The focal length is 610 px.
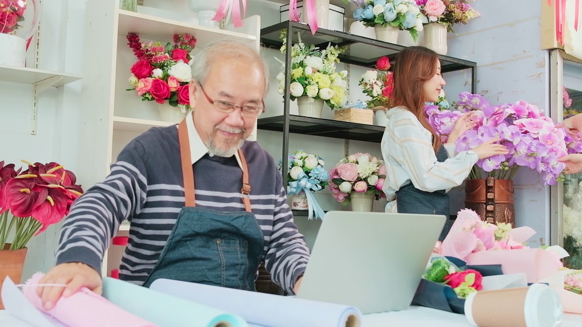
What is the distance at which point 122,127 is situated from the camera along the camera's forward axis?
262cm

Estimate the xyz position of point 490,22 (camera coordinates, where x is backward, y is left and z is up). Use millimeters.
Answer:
(-3709, -1218, 860)

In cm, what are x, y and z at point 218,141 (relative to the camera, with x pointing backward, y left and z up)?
(-147, 18, 5)

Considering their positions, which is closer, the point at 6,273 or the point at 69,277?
the point at 69,277

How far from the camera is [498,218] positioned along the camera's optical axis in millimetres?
3191

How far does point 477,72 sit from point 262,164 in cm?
256

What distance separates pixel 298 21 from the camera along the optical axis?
9.77ft

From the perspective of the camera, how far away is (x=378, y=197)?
3.29m

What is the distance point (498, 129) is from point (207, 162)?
1864 millimetres

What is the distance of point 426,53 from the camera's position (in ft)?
9.50

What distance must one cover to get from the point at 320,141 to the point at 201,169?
207 cm

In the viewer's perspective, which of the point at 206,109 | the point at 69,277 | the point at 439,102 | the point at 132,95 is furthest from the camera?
the point at 439,102

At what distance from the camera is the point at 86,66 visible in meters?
2.61

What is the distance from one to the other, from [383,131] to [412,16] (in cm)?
64

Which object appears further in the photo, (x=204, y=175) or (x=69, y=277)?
(x=204, y=175)

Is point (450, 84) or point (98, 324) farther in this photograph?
point (450, 84)

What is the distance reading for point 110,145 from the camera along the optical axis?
93.4 inches

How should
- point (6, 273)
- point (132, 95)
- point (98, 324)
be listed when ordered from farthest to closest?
point (132, 95) → point (6, 273) → point (98, 324)

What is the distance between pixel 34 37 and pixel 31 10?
242 millimetres

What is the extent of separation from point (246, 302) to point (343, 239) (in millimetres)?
199

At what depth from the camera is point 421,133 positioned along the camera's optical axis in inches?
106

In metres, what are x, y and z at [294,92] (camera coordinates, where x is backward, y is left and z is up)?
(-2.94, -0.02, 0.34)

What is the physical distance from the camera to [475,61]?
379 centimetres
